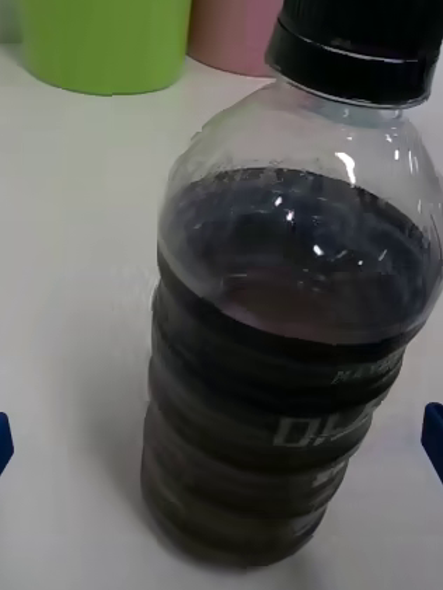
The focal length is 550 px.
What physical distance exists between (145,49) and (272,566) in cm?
39.7

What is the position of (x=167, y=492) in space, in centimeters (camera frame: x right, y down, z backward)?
(-1.7, 6.2, -17.6)

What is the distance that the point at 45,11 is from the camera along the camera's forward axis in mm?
418

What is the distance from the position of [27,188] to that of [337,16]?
0.288m

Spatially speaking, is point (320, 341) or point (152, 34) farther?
point (152, 34)

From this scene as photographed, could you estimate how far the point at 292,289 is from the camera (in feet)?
0.347

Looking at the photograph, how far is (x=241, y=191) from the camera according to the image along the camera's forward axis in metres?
0.105

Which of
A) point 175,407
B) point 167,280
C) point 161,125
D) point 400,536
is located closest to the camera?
point 167,280

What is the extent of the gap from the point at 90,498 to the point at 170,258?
11.9 centimetres

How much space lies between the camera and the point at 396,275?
0.352 feet

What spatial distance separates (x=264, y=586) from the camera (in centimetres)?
18.6

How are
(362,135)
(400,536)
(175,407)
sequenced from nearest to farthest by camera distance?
(362,135), (175,407), (400,536)

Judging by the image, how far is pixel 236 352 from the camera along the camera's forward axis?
0.118 m

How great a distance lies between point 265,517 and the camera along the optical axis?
0.165 m

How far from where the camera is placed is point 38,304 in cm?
26.5

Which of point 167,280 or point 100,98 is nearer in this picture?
point 167,280

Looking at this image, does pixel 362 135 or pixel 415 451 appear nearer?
pixel 362 135

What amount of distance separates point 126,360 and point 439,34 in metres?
0.189

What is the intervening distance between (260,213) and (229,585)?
138 mm

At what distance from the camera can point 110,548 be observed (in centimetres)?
18.9

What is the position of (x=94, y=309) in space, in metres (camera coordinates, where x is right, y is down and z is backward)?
(-0.061, 0.007, -0.267)

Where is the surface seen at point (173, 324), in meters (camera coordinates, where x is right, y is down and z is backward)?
(-0.011, 0.007, -0.129)

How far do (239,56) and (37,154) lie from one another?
0.247 meters
